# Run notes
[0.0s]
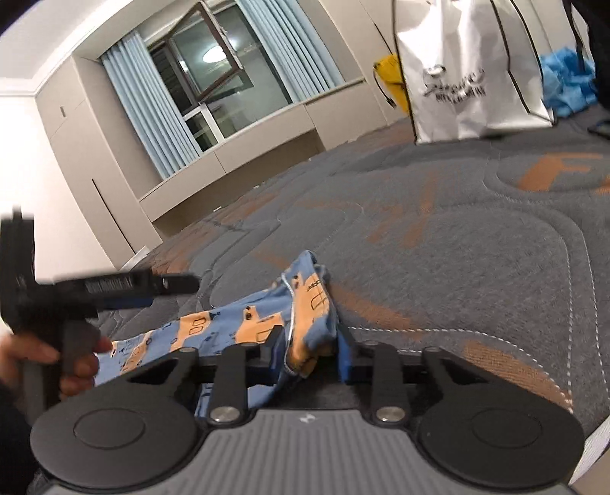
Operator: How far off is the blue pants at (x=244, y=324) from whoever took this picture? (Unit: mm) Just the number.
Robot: 221
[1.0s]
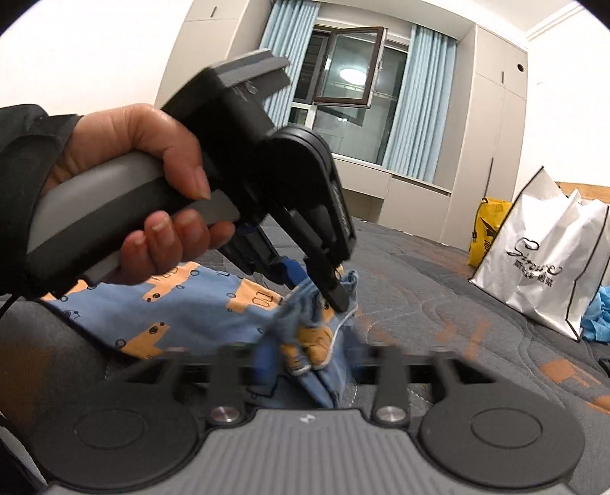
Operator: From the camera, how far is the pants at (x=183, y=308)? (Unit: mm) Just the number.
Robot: 222
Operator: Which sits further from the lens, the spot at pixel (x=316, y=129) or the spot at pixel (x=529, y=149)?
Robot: spot at pixel (x=316, y=129)
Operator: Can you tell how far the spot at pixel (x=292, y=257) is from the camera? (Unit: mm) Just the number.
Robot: 487
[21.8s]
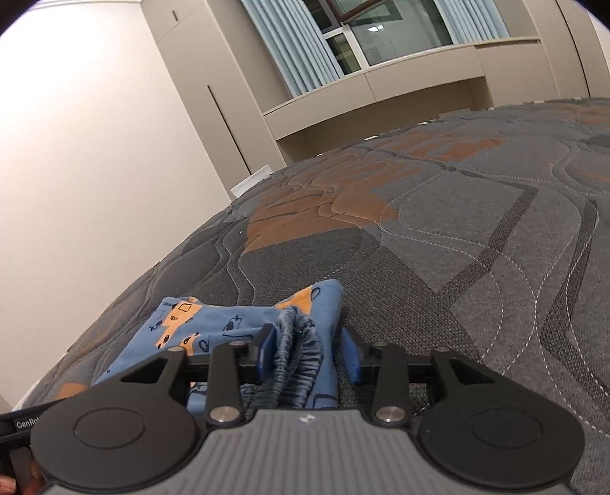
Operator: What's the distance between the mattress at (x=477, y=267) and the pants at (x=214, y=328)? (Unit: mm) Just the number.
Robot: 203
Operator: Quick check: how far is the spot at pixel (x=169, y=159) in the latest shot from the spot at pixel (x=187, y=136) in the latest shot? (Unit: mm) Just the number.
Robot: 257
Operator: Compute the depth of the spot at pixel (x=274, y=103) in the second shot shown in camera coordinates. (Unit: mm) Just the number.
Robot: 2111
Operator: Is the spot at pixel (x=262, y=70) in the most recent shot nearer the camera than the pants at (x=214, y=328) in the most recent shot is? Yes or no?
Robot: no
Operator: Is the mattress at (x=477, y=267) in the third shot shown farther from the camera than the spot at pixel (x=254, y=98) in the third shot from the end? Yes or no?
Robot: no
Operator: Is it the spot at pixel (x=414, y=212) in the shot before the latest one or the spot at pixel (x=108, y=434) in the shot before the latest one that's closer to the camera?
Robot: spot at pixel (x=108, y=434) in the shot before the latest one
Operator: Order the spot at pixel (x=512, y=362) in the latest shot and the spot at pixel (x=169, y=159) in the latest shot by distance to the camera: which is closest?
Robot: spot at pixel (x=512, y=362) in the latest shot
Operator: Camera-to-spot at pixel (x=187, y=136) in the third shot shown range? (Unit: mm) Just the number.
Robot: 1729
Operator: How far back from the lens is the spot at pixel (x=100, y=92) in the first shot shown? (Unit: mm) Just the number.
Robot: 1549
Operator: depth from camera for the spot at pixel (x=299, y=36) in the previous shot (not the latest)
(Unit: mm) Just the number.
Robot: 1925
